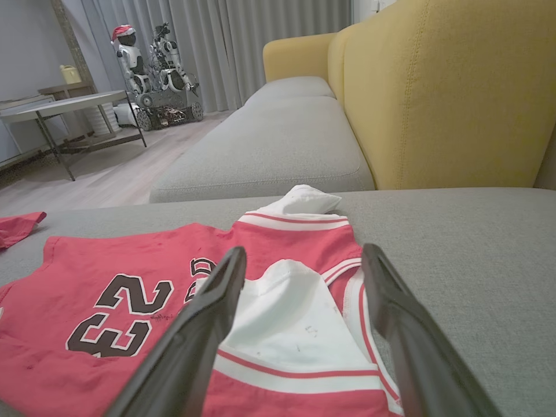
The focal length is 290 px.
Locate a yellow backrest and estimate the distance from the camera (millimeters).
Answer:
(450, 98), 487 millimeters

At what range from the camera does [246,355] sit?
0.201 meters

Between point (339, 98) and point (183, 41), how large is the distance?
8.839 ft

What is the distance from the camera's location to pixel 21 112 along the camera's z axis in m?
1.881

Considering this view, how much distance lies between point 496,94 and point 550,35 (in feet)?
0.366

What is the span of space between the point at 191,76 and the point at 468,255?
3728 mm

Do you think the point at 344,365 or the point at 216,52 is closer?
the point at 344,365

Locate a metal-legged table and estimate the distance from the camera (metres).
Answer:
[74, 104], 1.915 metres

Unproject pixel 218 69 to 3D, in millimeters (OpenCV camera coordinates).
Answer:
(-717, -1680, 3642)

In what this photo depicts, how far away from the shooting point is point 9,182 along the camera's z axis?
2233mm

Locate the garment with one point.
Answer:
(120, 267)

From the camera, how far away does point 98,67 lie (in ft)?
11.791

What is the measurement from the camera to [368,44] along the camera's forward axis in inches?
31.26

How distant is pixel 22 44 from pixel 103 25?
1119mm

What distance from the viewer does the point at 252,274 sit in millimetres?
277

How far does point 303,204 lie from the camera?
358 millimetres

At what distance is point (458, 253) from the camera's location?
11.30 inches

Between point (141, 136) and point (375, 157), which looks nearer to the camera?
point (375, 157)

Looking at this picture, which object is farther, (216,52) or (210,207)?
(216,52)

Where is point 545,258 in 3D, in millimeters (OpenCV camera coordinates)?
(276, 51, 265)
